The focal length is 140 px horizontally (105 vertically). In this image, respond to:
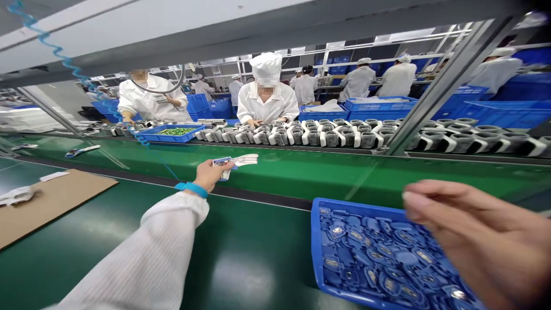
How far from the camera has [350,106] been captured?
175.6cm

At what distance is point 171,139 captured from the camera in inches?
28.75

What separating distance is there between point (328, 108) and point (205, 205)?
1.941 metres

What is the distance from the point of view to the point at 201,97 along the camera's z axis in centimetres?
214.9

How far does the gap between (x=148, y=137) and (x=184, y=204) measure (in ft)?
2.856

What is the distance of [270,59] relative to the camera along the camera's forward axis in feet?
2.253

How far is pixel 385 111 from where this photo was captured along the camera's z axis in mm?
1700

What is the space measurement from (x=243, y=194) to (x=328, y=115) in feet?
5.288

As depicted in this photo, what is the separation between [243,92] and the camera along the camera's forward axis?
954mm

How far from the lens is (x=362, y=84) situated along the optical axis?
9.003 ft

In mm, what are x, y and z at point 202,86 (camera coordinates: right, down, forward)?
(-1822, -2259, 3111)

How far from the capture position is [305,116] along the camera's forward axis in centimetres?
175.8

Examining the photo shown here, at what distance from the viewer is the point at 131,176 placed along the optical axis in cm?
52.1

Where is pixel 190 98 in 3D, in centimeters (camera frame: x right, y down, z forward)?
(-129.8, -113.2, 189.9)

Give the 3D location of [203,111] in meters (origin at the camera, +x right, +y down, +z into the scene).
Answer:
(-1.245, -0.978, 2.169)
